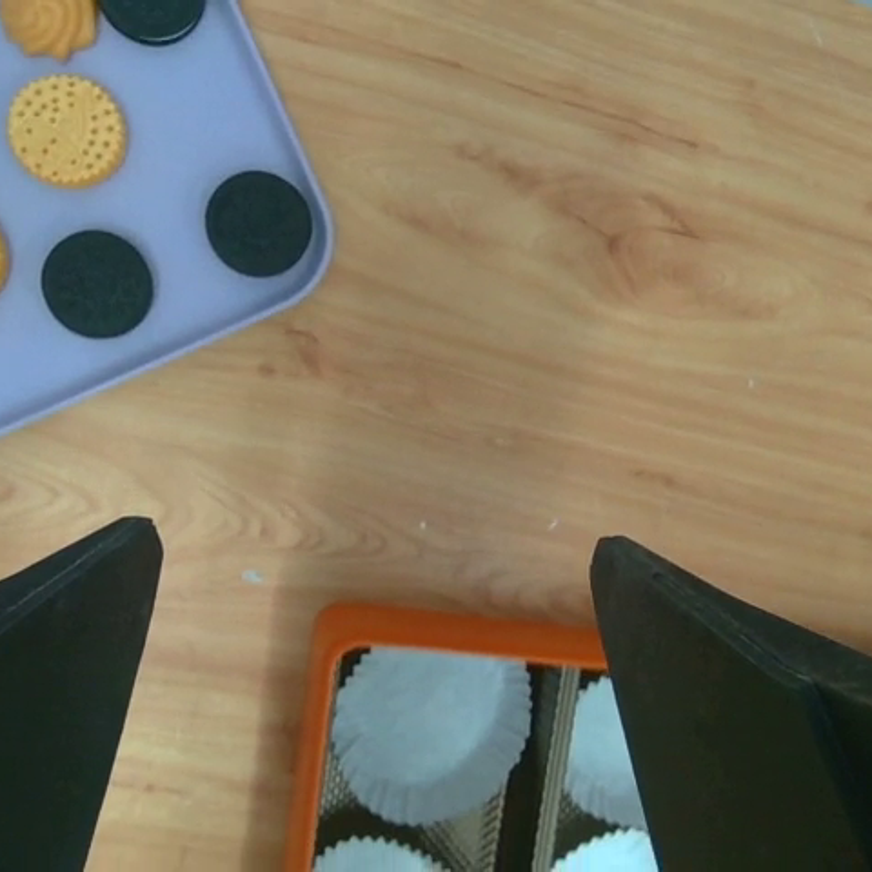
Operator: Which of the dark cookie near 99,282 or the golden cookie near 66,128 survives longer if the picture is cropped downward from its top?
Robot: the dark cookie
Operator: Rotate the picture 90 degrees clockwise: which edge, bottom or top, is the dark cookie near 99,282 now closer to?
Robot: top
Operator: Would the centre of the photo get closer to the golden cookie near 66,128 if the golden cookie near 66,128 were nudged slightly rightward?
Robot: yes
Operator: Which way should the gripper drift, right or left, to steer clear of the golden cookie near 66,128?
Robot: right
